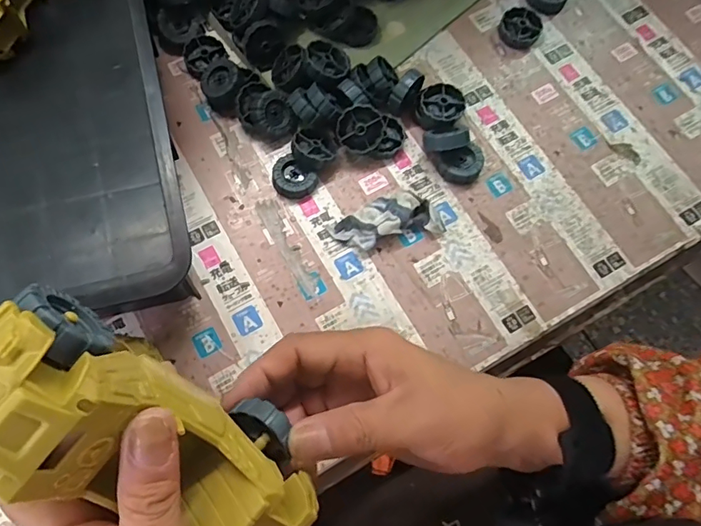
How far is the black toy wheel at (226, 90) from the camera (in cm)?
43.4
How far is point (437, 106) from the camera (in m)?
0.421
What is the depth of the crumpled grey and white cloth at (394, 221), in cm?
40.5
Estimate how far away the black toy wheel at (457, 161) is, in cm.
42.1
